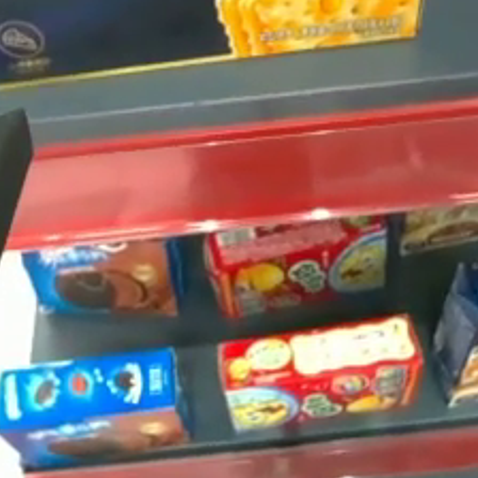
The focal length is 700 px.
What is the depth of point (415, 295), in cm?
57.9
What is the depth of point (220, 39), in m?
0.24
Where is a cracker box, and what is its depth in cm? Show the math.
Position in the image: (331, 372)
Edges: (225, 388), (419, 358)
Size in pixels = sqrt((419 - 225)**2 + (388 - 358)**2) = 196 px
True size ~ 13.7 cm
Distance from the camera = focal length * true size / size in pixels = 700 * 13.7 / 196 = 48.9 cm
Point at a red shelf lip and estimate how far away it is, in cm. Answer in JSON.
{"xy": [464, 449], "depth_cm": 53.5}
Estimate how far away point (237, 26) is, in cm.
23.5
